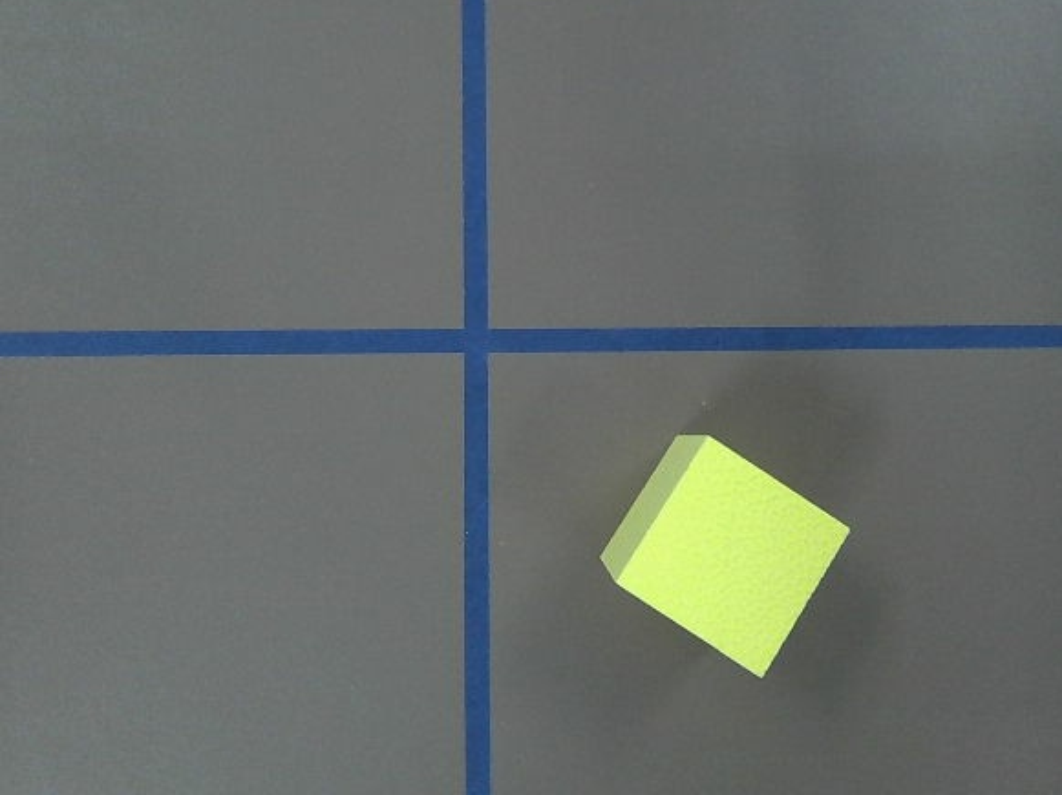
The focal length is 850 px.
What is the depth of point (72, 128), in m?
0.345
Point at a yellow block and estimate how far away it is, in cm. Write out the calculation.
Pixel: (721, 547)
Edges: (677, 621), (771, 477)
Size in pixels = √((771 - 677)² + (621 - 477)²) = 172 px
True size ≈ 5.9 cm
Depth = focal length × true size / size in pixels = 850 × 5.9 / 172 = 29.2 cm
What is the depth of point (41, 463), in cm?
33.8
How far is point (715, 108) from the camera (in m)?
0.365
